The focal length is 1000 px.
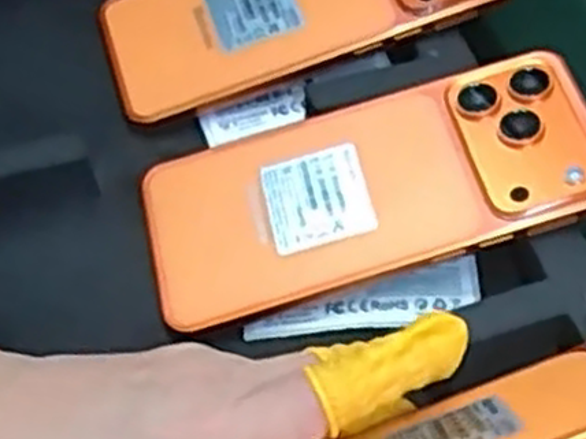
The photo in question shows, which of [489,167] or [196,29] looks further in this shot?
[196,29]

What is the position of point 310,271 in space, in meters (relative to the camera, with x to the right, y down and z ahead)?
(0.006, 0.018, 0.347)

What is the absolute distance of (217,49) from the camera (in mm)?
421

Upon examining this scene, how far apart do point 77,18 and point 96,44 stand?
1.5 cm

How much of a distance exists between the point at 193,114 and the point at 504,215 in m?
0.137

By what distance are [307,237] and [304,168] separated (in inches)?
1.15

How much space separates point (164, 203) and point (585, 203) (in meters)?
0.151

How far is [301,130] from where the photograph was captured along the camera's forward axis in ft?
1.254

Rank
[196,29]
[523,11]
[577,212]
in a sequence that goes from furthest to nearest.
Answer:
[523,11], [196,29], [577,212]

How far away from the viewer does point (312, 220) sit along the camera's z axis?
0.357m

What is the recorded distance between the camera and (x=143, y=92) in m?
0.411

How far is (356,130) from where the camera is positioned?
1.231 feet

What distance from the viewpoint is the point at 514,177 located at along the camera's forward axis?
34.6 cm

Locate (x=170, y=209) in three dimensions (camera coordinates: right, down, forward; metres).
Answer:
(-0.043, -0.003, 0.375)

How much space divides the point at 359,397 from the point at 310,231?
11.0 centimetres

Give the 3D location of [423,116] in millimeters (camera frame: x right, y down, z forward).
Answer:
(49, -38, 373)

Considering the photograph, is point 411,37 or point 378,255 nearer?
point 378,255

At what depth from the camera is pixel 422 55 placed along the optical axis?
40.5 cm

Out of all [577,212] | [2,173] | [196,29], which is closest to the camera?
[577,212]

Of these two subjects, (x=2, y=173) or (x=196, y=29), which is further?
(x=196, y=29)

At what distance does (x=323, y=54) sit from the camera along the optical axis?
0.408 meters

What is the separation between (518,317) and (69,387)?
14.4cm

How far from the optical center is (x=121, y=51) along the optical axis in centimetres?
42.7
